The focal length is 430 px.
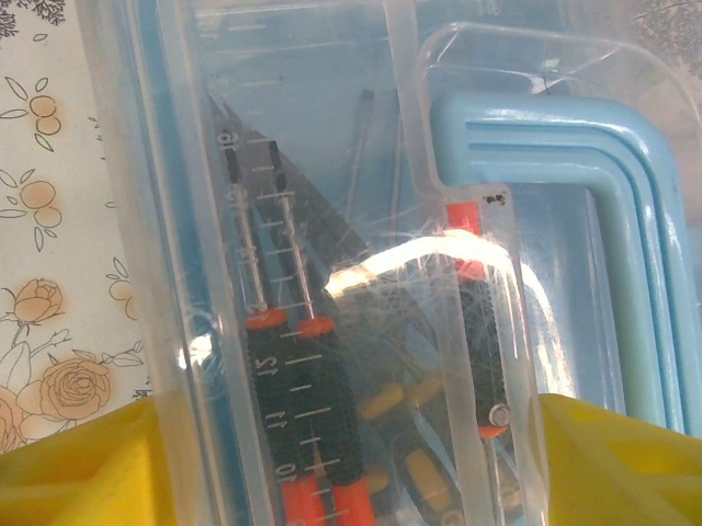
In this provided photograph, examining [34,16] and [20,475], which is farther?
[34,16]

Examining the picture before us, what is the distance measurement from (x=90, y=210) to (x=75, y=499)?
155 mm

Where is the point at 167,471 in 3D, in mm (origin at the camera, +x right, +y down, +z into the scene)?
(-36, 40, 81)

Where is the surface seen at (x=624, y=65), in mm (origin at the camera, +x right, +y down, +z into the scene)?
(166, -122, 259)

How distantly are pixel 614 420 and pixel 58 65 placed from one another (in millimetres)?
229

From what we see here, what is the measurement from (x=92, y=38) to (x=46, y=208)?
76 mm

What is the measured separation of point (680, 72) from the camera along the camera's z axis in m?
0.269

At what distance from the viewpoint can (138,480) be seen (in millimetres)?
71

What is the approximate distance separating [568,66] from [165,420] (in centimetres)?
27.5

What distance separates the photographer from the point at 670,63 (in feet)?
0.877

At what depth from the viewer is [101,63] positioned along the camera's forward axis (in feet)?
0.600

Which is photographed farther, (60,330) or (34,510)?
(60,330)

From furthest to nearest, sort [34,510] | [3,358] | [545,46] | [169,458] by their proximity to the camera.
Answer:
[545,46]
[3,358]
[169,458]
[34,510]

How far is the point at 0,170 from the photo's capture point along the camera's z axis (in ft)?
0.568

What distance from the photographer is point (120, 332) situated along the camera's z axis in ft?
0.607

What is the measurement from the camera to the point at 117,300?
0.185 metres

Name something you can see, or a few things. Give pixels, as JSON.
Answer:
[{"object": "ribbed blue handle", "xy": [570, 164]}]

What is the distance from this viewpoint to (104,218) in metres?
0.183
